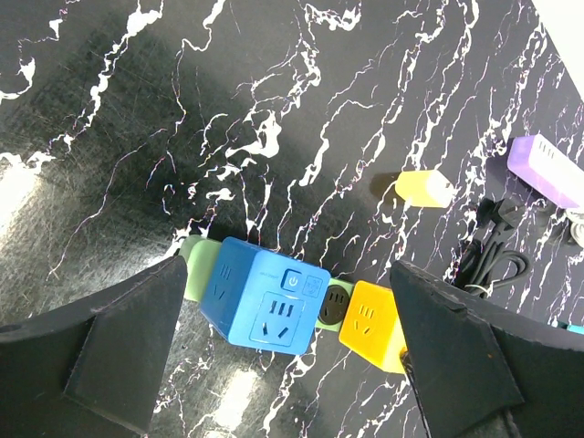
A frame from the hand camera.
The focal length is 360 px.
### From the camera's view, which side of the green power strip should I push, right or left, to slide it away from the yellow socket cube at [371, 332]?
Right

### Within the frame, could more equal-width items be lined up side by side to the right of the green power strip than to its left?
Yes

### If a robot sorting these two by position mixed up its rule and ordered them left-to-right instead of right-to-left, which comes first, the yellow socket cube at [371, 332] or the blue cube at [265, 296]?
The blue cube

